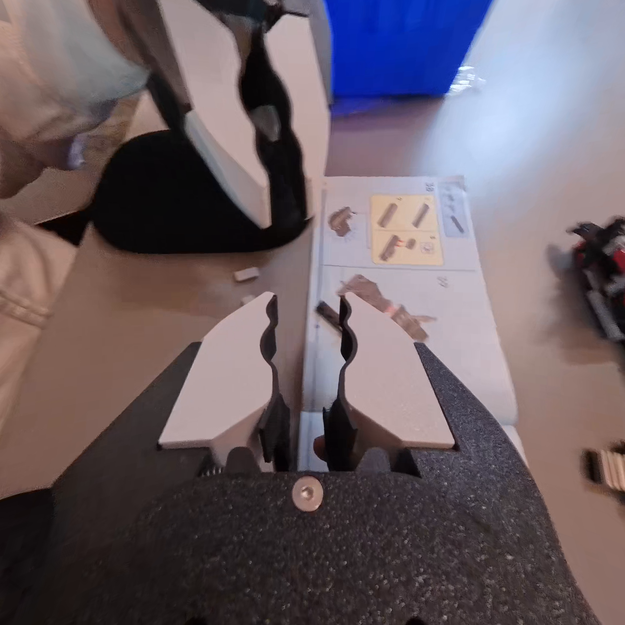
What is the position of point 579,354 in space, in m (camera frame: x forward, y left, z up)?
(0.168, -0.171, -0.027)

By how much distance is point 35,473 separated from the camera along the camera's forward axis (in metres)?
0.157

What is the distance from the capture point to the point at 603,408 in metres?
0.156

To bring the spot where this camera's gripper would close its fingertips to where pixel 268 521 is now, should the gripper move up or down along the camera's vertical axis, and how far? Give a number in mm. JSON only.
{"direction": "down", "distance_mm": 45}

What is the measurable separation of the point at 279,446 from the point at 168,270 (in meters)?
0.155

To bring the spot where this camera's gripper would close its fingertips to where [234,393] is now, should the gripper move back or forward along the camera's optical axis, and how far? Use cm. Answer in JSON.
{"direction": "back", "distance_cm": 7.0}

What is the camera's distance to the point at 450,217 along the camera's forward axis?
0.213 metres

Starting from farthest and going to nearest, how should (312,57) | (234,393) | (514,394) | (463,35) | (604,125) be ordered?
(604,125) → (463,35) → (514,394) → (312,57) → (234,393)

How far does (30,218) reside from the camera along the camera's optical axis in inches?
12.75

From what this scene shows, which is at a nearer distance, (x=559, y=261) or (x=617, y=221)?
(x=617, y=221)

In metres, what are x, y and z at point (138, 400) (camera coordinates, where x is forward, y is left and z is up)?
(0.072, 0.048, -0.024)

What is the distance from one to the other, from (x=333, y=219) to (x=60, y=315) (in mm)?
222

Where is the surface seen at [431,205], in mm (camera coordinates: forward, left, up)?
(218, -99, 89)

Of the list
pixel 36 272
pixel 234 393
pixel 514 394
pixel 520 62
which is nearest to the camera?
pixel 234 393

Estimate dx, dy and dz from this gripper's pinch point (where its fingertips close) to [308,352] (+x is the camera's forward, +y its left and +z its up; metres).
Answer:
(0.032, 0.001, -0.035)

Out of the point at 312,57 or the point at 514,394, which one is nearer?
the point at 312,57

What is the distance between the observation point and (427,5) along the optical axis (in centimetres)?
20.2

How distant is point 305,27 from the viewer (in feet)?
0.424

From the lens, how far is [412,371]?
0.083 metres

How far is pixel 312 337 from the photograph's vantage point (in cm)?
18.0

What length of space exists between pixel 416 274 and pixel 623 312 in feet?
0.390

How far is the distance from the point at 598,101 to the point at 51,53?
449 millimetres

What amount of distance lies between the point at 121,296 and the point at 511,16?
0.531 metres

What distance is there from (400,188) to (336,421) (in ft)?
0.643

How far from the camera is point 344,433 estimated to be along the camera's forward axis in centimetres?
15.2

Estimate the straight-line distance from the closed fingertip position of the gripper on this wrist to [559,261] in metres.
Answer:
0.193

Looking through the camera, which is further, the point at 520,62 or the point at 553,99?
the point at 520,62
